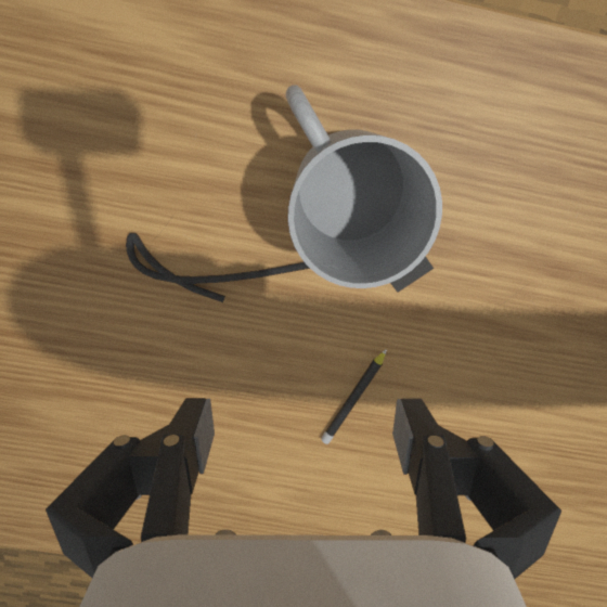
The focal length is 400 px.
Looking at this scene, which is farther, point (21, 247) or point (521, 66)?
point (21, 247)

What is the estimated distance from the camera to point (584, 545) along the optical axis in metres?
0.472

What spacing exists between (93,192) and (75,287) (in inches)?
3.44

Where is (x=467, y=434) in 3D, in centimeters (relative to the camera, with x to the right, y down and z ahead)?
(16.5, 13.1, 40.6)

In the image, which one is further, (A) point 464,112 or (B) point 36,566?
(B) point 36,566

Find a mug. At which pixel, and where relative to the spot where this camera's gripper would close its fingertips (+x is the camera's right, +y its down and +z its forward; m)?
[360,204], offset (0.043, -0.117, 0.159)

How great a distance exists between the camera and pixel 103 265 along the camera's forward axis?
33.8 centimetres

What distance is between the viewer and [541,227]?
316 millimetres

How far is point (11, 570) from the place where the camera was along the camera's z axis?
64.41 inches

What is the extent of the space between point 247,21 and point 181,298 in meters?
0.211

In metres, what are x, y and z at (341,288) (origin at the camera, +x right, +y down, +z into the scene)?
(0.033, -0.012, 0.342)

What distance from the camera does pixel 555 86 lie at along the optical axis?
275 mm

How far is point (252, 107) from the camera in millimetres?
285

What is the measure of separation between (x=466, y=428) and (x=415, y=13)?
13.94 inches

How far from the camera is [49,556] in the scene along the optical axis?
159.2cm

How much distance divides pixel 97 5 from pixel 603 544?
27.86 inches

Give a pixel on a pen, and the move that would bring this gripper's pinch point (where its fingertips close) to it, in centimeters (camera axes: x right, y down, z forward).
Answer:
(353, 398), offset (4.7, 4.7, 23.0)

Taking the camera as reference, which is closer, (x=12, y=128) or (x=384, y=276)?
(x=384, y=276)

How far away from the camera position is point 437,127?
11.33 inches
